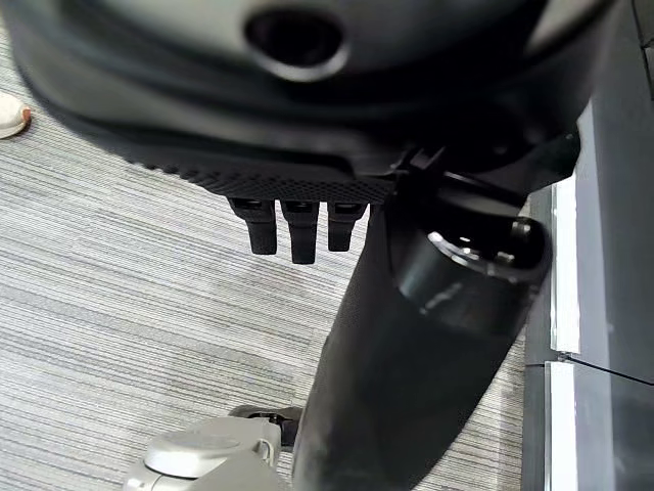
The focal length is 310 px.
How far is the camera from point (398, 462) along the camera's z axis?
0.12 metres

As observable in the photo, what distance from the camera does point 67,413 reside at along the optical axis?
50.9 centimetres

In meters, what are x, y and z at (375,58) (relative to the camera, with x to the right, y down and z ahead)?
(0.006, -0.033, 0.051)

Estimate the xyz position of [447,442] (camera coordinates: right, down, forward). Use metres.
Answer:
(0.039, 0.068, 0.115)

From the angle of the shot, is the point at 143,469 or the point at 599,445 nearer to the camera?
the point at 143,469

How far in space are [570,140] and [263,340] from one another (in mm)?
607

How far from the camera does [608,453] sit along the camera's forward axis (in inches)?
20.59

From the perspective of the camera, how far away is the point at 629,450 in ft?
1.75

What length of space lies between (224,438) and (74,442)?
0.39m

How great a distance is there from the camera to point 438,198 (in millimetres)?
84

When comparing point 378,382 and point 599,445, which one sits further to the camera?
point 599,445

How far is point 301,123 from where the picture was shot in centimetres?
6.1

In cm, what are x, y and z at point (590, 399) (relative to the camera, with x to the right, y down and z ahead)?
(43.9, 25.2, 54.7)

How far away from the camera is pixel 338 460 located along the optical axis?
5.08 inches

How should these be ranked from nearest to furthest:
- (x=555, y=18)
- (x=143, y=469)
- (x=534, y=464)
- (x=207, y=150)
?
1. (x=555, y=18)
2. (x=207, y=150)
3. (x=143, y=469)
4. (x=534, y=464)

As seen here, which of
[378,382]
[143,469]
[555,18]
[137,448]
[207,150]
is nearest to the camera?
[555,18]

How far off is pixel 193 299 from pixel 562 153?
638 mm

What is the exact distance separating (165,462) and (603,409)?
0.68m

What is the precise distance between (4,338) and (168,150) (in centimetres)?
71.9

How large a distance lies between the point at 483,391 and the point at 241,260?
0.60 m

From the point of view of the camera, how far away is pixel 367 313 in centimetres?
11.7

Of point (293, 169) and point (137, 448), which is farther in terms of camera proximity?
point (137, 448)

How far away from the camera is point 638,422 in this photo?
0.55 meters
